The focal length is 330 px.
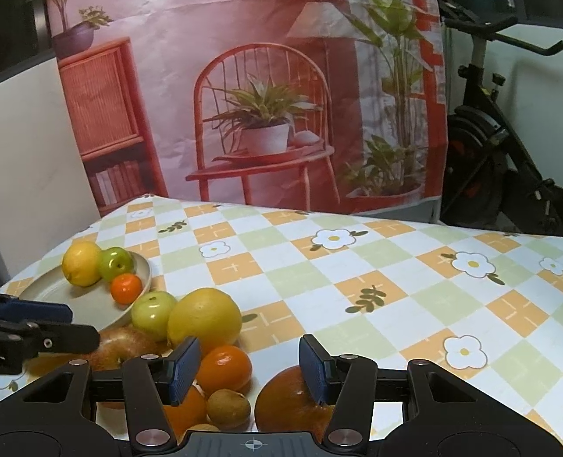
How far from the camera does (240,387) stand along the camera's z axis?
0.209 metres

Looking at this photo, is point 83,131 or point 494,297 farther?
point 83,131

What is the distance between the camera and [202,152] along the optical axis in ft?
2.924

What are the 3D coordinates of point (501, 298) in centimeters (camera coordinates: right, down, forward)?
(22.8, 6.3, 27.4)

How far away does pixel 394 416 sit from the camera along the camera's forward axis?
180mm

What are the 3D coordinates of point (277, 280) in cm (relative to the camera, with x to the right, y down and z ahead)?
(-0.4, 5.6, 34.7)

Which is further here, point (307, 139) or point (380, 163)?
point (380, 163)

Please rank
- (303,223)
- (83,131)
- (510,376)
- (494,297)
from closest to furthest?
(510,376) → (494,297) → (303,223) → (83,131)

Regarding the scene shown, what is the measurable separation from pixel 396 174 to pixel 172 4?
91.5 cm

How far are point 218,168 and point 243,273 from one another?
619 millimetres

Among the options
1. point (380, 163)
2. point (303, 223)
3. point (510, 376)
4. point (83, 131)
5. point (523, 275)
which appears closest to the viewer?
point (510, 376)

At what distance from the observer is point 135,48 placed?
70.6 cm

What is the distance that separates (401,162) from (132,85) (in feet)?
2.978

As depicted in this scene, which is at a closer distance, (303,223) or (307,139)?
(303,223)

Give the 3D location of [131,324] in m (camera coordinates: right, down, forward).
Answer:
(-0.141, 0.089, 0.277)

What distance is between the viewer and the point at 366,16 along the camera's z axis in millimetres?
868

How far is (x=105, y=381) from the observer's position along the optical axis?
7.7cm

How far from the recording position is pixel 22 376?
227mm

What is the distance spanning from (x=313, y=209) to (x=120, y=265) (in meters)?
0.792

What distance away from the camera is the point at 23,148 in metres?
0.914

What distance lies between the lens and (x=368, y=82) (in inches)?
38.01

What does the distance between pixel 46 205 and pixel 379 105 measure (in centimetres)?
126.6

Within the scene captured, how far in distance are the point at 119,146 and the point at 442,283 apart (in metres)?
0.822
